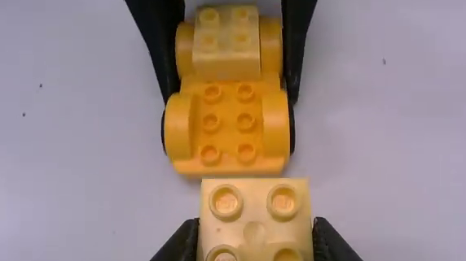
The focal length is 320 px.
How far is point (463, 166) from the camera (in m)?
0.159
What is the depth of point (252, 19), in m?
0.160
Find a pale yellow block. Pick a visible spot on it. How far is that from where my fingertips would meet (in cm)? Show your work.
Where the fingertips would meet: at (257, 237), depth: about 9.5 cm
Pale yellow block: at (226, 47), depth: about 15.1 cm
Ahead = object depth - fingertip depth = 15.1 - 9.5 = 5.6 cm
Right of the fingertips: about -1.4 cm
Down from the fingertips: about -6.9 cm
Straight-line distance = sqrt(ahead^2 + right^2 + down^2) = sqrt(5.6^2 + (-1.4)^2 + (-6.9)^2) = 9.0 cm
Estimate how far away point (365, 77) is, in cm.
18.7
